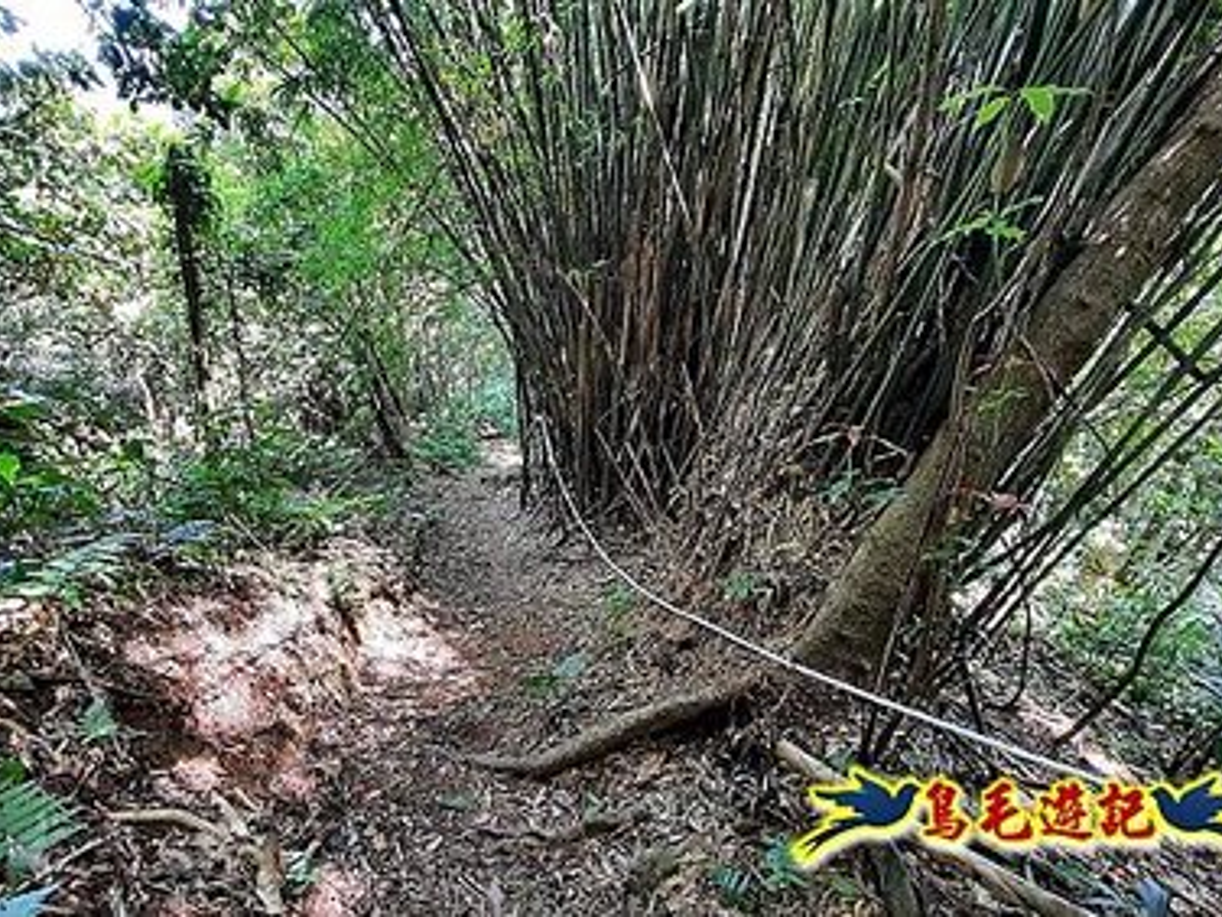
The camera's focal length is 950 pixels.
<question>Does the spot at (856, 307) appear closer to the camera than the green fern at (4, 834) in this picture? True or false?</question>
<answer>False.</answer>
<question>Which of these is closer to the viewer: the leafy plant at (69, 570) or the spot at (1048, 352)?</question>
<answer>The spot at (1048, 352).</answer>
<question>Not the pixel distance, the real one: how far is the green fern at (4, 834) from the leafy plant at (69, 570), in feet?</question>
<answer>About 4 feet.</answer>
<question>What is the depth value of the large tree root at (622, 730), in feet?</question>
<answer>About 11 feet.</answer>
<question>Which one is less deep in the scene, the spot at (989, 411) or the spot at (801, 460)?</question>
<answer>The spot at (989, 411).</answer>
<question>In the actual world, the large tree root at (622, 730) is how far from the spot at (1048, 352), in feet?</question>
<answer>About 6 feet.</answer>
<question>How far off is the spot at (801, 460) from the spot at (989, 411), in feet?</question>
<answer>About 4 feet.</answer>
